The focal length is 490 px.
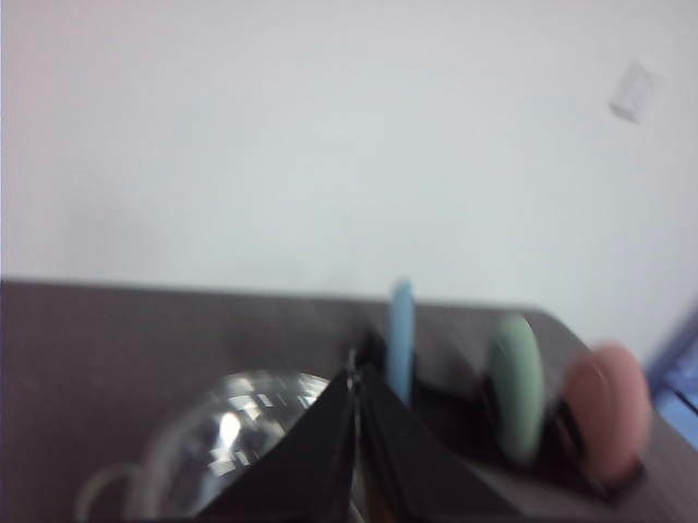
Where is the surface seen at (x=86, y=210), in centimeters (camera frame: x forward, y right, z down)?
(67.0, -37.2, -6.7)

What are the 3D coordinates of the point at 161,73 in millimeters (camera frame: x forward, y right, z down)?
(613, -247, -231)

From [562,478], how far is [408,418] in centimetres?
72.0

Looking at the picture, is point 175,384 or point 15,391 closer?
point 15,391

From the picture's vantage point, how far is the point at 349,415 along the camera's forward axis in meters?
0.090

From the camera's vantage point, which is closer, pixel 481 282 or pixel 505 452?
pixel 505 452

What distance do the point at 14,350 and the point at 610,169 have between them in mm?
1087

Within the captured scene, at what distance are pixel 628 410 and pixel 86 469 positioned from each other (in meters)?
0.615

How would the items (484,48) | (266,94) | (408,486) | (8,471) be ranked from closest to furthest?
(408,486) < (8,471) < (266,94) < (484,48)

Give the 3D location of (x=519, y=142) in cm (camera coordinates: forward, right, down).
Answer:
(91.0, 28.6, -21.7)

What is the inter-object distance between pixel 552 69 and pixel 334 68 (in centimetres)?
39.7

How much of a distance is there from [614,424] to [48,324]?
0.732m

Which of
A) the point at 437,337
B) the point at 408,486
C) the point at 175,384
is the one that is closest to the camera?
the point at 408,486

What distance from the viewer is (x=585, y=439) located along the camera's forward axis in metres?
0.681

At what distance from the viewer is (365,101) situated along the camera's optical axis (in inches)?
29.21

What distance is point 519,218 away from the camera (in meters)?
1.029

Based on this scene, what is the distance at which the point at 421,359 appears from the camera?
0.865 m

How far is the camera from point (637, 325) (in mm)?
1519

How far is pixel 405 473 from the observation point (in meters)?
0.067

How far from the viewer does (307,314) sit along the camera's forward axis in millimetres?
860

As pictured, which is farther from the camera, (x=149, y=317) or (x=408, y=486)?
(x=149, y=317)

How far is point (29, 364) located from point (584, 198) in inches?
40.55

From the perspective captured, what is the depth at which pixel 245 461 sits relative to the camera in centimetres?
48.4
